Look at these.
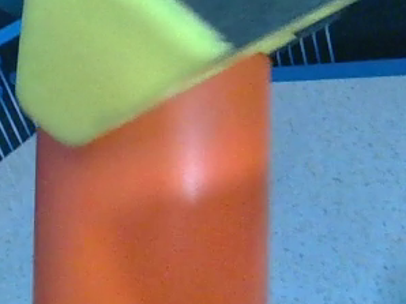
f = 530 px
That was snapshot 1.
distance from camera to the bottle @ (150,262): 4 inches
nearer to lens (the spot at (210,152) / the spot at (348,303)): The spot at (210,152)
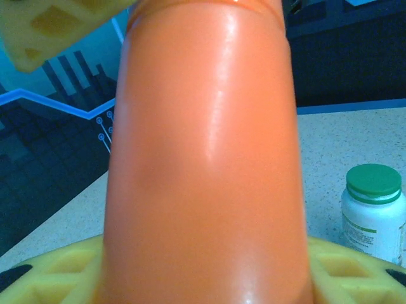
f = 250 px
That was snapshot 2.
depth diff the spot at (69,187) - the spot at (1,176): 4 inches
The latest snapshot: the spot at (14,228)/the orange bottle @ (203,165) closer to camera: The orange bottle @ (203,165)
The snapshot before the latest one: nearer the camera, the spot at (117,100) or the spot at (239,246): The spot at (117,100)
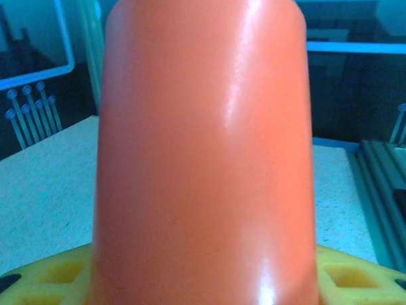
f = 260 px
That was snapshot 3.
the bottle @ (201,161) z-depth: 2 inches
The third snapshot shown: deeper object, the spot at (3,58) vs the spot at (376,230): The spot at (3,58)
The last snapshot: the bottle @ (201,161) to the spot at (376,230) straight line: 17 inches
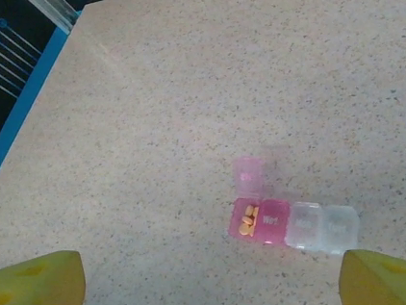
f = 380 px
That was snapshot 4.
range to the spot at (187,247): 16 inches
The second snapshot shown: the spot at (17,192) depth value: 19 inches
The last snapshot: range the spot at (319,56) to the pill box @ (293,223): 8 inches
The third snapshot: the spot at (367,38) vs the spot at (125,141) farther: The spot at (367,38)
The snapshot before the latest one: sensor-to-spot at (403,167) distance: 20 inches
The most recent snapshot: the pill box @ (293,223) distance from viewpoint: 13 inches
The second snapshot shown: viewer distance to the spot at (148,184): 2 inches
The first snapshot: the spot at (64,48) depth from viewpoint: 3 inches
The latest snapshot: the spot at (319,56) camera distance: 17 inches
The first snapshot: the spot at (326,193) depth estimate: 18 inches
